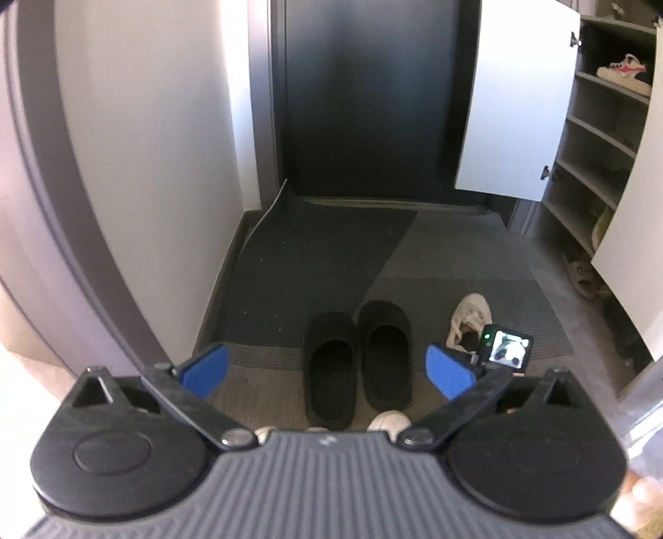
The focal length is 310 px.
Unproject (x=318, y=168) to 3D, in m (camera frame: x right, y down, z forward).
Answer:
(-0.046, -0.411, 1.131)

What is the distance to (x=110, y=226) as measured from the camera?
343 millimetres

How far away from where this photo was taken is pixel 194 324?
0.639m

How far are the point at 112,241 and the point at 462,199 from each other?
1.209m

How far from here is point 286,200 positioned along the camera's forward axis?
3.725 ft

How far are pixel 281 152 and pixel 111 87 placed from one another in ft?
2.535

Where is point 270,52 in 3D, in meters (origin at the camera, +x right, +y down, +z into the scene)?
(-0.185, -0.688, 0.753)

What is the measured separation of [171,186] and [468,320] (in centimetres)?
69.4

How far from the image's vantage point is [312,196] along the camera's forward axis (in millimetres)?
1199

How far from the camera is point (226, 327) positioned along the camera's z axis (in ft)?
2.409

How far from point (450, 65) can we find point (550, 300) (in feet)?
2.841

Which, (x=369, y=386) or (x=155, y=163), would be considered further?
(x=369, y=386)

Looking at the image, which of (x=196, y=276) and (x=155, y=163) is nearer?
(x=155, y=163)

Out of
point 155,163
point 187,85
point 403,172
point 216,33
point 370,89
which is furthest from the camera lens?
point 403,172

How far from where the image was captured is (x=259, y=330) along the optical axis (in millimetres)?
733

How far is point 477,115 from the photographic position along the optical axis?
776 millimetres

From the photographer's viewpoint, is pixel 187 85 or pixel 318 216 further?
pixel 318 216

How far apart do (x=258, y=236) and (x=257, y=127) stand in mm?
368

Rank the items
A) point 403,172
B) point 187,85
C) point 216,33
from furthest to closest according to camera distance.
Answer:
point 403,172 > point 216,33 > point 187,85

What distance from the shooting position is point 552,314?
2.506ft

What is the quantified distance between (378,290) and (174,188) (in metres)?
0.570

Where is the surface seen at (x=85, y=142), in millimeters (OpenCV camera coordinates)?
(-301, -165, 261)

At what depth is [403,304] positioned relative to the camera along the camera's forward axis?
796 millimetres
